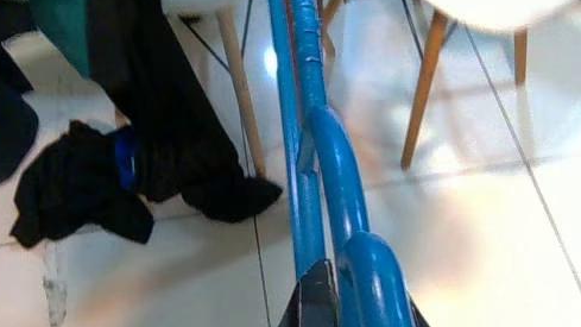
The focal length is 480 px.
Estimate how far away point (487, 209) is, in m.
0.95
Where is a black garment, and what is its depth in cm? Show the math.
Position in the image: (69, 189)
Edge pixels: (78, 121), (81, 225)
Apparent size = √((81 - 78)² + (225 - 121)²) = 104 px
Actual size ≈ 22.5 cm
Depth = focal length · actual size / apparent size = 480 · 22.5 / 104 = 103.8 cm
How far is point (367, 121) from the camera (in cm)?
103.3
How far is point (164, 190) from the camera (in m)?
0.94
